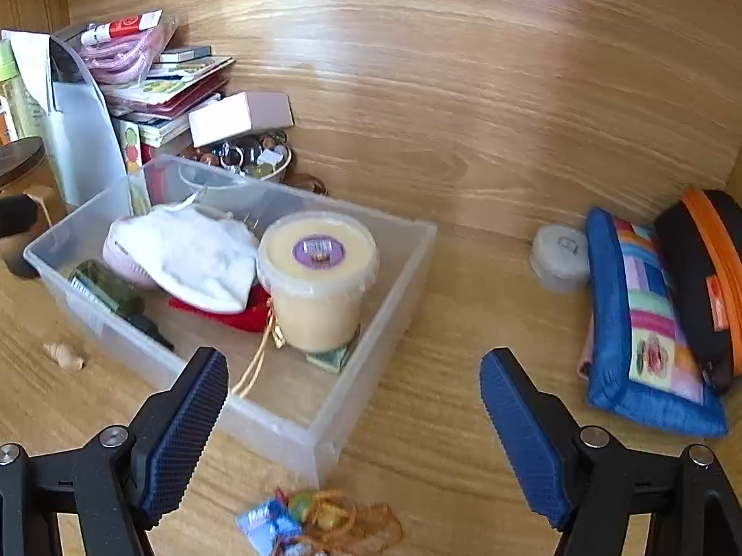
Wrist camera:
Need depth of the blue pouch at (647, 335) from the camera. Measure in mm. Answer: About 204 millimeters.
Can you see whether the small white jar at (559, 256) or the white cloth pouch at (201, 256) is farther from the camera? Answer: The small white jar.
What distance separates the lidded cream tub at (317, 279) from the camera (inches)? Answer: About 8.2 inches.
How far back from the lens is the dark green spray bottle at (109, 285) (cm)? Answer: About 25.0 centimeters.
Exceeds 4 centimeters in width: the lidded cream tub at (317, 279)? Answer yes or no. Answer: Yes.
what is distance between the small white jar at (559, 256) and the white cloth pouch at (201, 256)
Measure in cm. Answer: About 28.6 centimeters.
